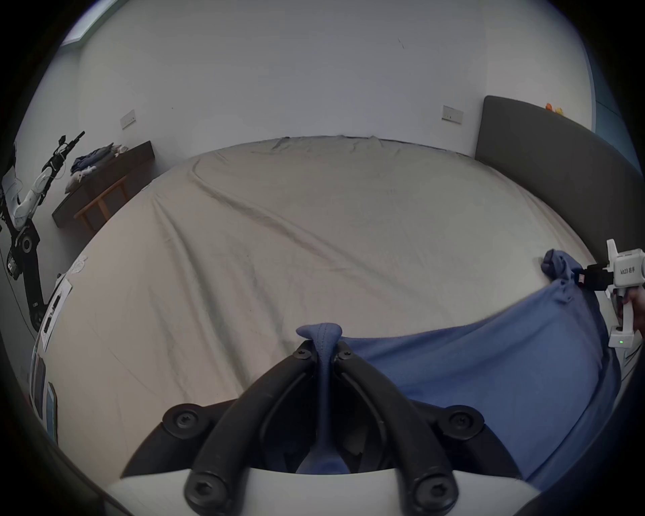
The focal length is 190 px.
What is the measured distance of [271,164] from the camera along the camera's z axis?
0.568 metres

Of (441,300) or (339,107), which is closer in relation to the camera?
(441,300)

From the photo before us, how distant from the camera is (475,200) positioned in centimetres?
40.2

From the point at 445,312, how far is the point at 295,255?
0.651 feet

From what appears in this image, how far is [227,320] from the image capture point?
180 millimetres

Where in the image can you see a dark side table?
(105, 178)

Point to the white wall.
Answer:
(278, 69)

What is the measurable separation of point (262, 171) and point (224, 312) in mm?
468

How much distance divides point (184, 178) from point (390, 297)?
0.801m

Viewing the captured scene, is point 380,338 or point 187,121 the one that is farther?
point 187,121

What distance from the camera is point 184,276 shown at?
0.223 meters

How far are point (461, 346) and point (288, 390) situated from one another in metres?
0.177

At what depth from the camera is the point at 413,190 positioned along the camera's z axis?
408 mm

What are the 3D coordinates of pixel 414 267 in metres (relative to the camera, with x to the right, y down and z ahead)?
(0.121, 0.011, 0.233)

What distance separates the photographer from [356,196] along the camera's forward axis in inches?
14.77

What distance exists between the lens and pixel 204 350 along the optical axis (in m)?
0.154

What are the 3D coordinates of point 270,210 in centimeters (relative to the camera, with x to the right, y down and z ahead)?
(-9.7, -8.9, 33.7)

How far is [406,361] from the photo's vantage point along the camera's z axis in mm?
143

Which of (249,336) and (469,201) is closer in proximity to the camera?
(249,336)
